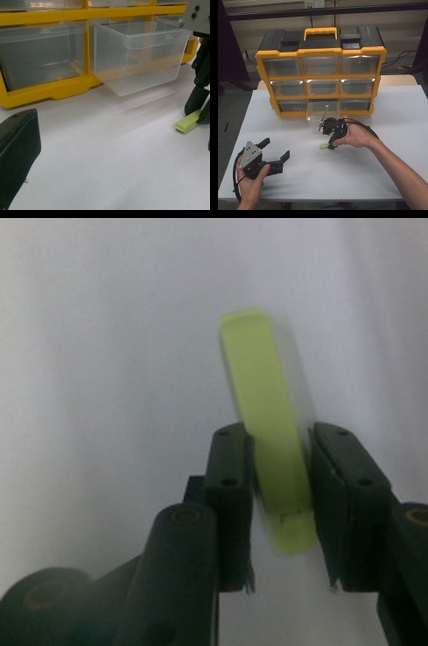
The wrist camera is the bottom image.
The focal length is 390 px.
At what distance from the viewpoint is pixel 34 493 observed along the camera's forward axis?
0.408 ft

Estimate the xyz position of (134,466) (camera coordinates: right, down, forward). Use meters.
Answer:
(-0.024, 0.011, 0.119)

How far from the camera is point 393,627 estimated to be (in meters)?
0.064

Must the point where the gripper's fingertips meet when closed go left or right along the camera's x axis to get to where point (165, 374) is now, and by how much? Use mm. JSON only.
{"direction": "left", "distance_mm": 32}

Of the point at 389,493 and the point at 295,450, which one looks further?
the point at 295,450

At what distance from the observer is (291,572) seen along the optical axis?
0.112 meters

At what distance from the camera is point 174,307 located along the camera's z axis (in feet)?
0.379

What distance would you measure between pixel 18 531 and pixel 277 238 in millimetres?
118

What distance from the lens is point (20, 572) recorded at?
126 mm

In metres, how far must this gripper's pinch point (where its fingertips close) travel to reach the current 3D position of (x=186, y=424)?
0.028

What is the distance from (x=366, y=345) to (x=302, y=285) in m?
0.025

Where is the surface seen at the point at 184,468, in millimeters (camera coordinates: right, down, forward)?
(-8, 11, 116)

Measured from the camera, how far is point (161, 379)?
0.117m

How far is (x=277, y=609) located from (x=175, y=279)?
10.2cm

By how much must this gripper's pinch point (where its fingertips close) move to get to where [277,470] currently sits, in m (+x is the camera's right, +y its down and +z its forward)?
(-0.003, 0.001, -0.020)

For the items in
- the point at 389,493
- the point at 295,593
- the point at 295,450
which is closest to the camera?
the point at 389,493

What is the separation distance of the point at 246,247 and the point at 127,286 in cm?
3.7

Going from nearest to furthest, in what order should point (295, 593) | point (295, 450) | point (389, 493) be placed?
point (389, 493) → point (295, 450) → point (295, 593)

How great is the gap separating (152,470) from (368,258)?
8.7cm

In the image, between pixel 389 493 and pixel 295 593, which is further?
pixel 295 593

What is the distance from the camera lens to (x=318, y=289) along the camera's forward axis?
0.108 metres

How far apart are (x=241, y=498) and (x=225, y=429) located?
0.027 meters

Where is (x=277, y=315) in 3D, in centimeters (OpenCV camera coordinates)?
(1.8, -3.4, 11.0)

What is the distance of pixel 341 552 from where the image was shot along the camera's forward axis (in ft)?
0.240

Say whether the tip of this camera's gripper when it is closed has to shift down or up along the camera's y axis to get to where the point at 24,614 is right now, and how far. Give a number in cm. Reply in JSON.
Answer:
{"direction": "down", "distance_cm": 1.7}

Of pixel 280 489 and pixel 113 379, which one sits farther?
pixel 113 379

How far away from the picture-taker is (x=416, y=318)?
0.341ft
